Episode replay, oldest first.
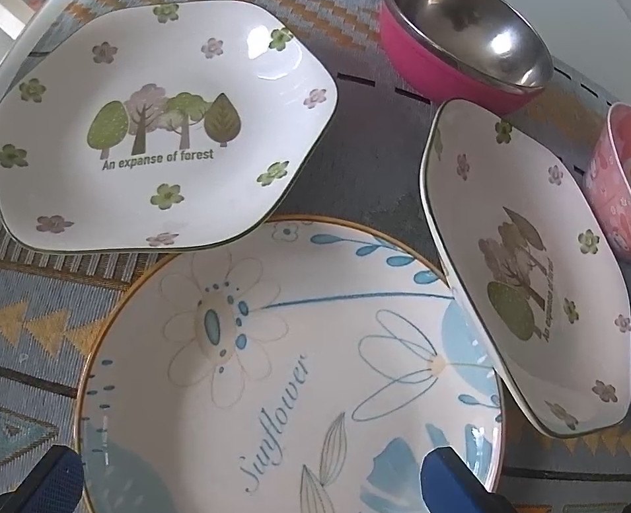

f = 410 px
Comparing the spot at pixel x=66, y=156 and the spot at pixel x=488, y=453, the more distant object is the spot at pixel x=66, y=156.
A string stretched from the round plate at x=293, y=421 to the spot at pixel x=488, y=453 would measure 0.110 m.
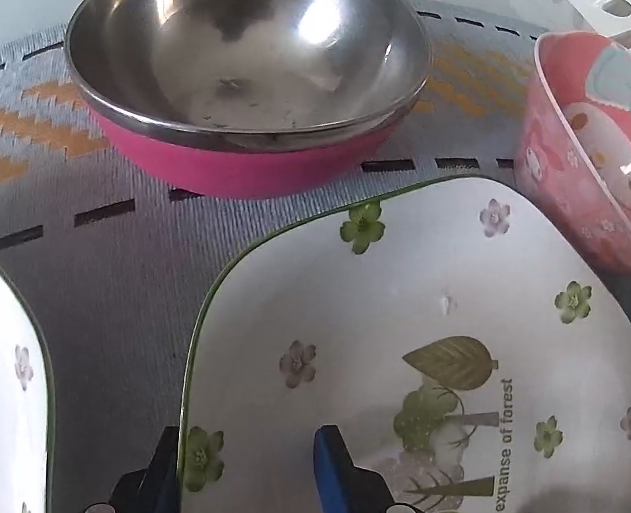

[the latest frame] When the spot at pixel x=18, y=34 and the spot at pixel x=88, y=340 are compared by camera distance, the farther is the spot at pixel x=18, y=34.
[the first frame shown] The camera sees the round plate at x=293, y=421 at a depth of 0.198 m.
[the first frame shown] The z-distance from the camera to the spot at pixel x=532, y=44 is 0.254 m.
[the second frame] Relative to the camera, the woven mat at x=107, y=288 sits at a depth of 0.137 m.
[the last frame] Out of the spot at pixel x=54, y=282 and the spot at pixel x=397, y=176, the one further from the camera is the spot at pixel x=397, y=176.
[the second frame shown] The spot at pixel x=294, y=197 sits 0.164 m from the camera.
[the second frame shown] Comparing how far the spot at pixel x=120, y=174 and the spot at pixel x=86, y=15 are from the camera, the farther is the spot at pixel x=120, y=174.
